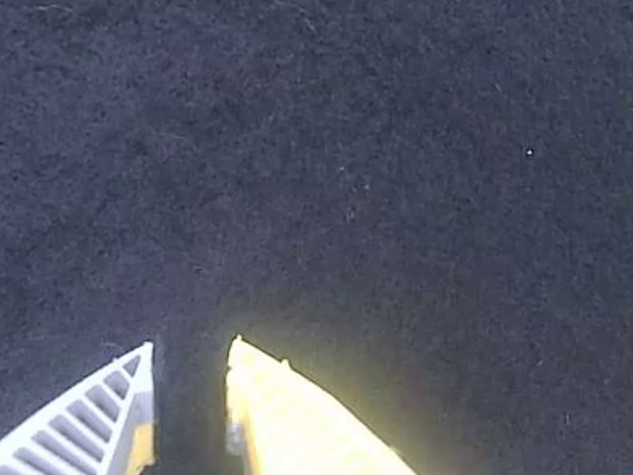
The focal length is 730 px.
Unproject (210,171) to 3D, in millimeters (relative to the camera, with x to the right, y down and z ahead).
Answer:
(-25, -16, 175)

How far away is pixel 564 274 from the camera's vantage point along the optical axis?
214mm

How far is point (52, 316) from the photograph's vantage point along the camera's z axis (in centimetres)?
15.2

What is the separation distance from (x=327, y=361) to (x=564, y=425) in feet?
0.233

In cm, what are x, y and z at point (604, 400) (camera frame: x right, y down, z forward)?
(7.9, 4.5, 21.0)

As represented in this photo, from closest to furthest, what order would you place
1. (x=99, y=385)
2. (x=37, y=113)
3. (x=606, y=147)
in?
(x=99, y=385)
(x=37, y=113)
(x=606, y=147)

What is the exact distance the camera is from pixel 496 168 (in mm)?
212

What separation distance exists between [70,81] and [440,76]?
0.101m

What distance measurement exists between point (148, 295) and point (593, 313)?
0.127m

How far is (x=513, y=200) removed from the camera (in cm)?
21.2

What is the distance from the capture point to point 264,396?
0.121 m

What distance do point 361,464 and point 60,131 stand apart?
0.103 m

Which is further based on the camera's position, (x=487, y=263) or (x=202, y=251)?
(x=487, y=263)

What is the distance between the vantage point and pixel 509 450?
0.194 m

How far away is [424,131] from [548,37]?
0.056 meters

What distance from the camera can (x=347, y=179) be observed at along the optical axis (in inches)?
7.49

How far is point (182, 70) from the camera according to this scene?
0.580 ft

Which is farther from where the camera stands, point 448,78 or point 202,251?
point 448,78

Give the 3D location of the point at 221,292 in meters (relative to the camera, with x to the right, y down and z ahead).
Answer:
(-0.022, 0.013, 0.169)

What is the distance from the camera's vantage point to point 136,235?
0.164 m

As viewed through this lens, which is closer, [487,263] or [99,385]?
[99,385]

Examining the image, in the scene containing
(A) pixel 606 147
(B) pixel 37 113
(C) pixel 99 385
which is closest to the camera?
(C) pixel 99 385

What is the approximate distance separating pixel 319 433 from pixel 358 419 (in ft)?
0.228
